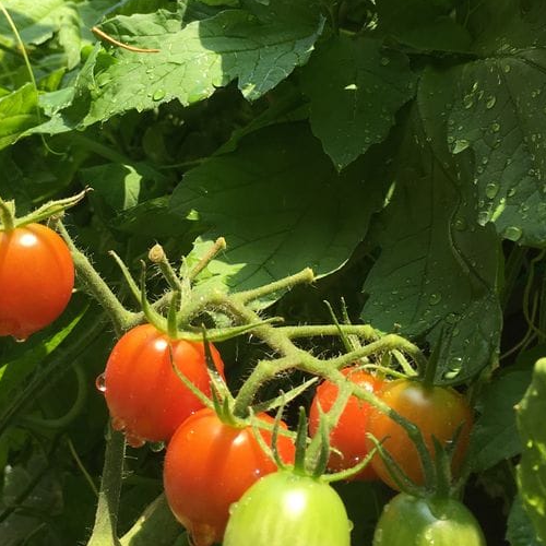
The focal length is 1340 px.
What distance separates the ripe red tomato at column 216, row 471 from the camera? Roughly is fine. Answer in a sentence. The z-distance from the camera to the ripe red tomato at column 216, row 471 is 299 millimetres.
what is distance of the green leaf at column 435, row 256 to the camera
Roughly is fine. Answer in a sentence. The camera sees the green leaf at column 435, row 256 at a depth of 356 millimetres.
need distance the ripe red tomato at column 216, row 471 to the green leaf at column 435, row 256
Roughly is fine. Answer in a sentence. The straight-line distance between the ripe red tomato at column 216, row 471 and the green leaf at column 435, row 256 is 93 millimetres.
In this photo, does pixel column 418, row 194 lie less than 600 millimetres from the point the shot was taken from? yes
